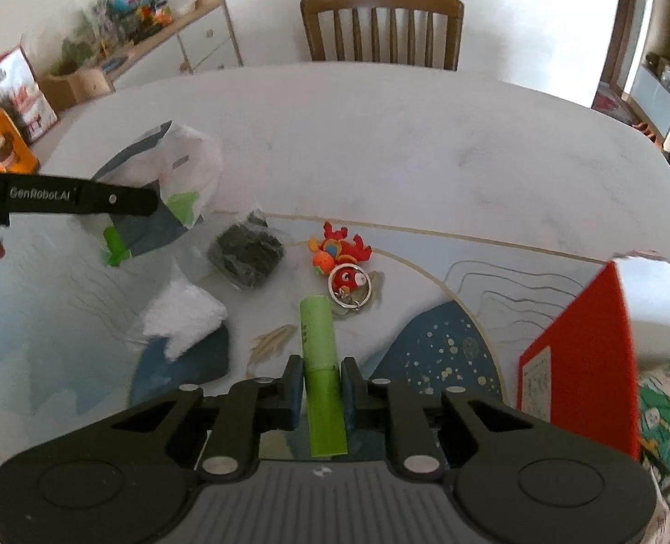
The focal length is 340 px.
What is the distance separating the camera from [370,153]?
304mm

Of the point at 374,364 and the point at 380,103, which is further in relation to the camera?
the point at 380,103

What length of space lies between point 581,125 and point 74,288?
1.950 ft

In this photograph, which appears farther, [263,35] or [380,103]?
[263,35]

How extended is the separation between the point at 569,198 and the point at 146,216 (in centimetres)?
33.7

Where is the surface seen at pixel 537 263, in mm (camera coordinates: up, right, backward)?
(7, 152, -225)

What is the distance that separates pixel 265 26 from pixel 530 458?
126.7 cm

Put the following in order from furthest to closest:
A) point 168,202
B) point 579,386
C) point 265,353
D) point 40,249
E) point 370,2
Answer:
point 370,2 → point 40,249 → point 265,353 → point 168,202 → point 579,386

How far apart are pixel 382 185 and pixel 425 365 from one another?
0.153 metres

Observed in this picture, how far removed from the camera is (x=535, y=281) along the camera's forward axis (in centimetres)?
21.8

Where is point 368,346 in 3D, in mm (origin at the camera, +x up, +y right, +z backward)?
(-45, 21, -206)

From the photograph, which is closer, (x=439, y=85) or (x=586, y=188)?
(x=586, y=188)

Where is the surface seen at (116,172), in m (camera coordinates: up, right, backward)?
(0.060, -0.127, -0.166)

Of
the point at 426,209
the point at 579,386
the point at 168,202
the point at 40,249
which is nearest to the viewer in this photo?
the point at 579,386

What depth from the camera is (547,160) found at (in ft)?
0.934

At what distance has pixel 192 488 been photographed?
46 millimetres

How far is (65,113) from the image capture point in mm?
533

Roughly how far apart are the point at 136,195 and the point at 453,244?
0.211 metres

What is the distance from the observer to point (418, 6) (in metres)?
0.706

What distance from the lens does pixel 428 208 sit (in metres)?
0.261

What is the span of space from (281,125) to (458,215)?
8.32 inches

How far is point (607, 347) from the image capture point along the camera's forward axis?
0.310 feet

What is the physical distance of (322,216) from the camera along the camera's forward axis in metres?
0.267
